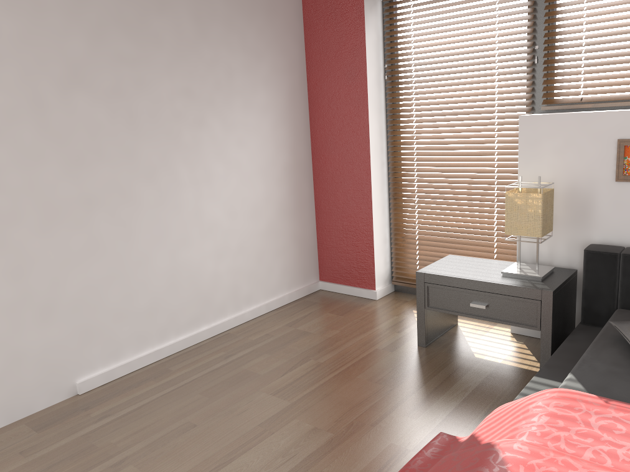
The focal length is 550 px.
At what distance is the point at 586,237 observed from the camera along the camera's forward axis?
2.77 meters

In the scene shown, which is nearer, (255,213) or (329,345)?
(329,345)

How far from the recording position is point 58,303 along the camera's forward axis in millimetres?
2599

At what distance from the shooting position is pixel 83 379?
2729 millimetres

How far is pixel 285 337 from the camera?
3245mm

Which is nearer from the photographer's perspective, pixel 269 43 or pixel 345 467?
pixel 345 467

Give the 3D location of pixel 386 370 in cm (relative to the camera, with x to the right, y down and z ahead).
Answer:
(36, 67, 275)

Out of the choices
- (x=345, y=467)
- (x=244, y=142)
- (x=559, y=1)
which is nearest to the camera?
(x=345, y=467)

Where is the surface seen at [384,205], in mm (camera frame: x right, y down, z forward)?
(477, -210, 3796)

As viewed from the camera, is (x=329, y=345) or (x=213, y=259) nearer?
(x=329, y=345)

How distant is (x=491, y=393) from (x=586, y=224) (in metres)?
0.99

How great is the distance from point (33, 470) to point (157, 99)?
71.7 inches

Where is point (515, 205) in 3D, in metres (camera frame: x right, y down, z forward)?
(0.97, -0.15, 2.67)

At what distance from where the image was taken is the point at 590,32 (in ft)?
9.44

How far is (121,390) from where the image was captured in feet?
8.93

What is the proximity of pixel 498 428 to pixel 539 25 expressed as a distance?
225 cm

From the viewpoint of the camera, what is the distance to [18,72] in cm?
238

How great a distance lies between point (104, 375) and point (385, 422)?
1.45m

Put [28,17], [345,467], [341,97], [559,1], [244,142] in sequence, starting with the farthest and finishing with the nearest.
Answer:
[341,97] → [244,142] → [559,1] → [28,17] → [345,467]

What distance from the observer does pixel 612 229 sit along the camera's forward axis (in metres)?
2.69

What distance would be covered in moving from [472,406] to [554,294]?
25.1 inches

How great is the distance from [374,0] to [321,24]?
1.24 ft

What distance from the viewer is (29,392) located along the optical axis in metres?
2.53
